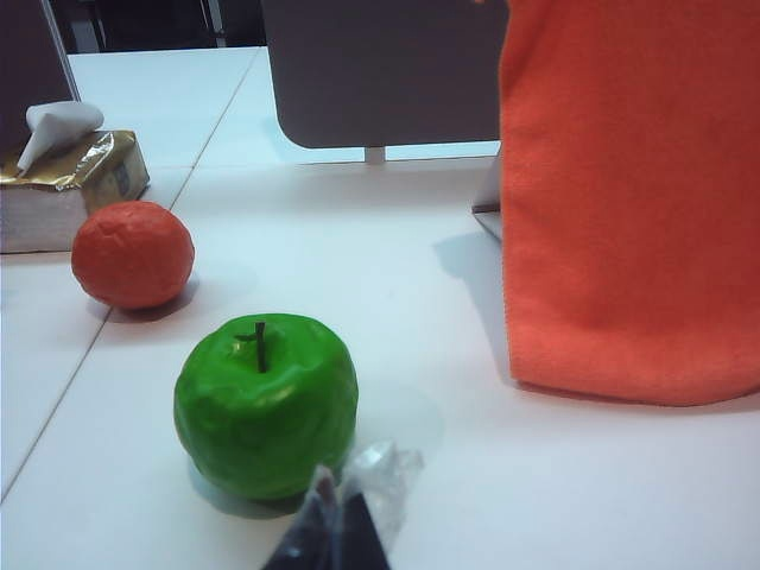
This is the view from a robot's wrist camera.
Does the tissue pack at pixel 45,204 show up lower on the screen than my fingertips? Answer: no
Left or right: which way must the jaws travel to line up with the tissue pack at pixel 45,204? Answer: left
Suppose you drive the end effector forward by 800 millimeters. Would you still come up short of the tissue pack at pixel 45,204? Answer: no
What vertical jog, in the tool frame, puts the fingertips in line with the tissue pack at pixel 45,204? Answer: down: 69 millimeters
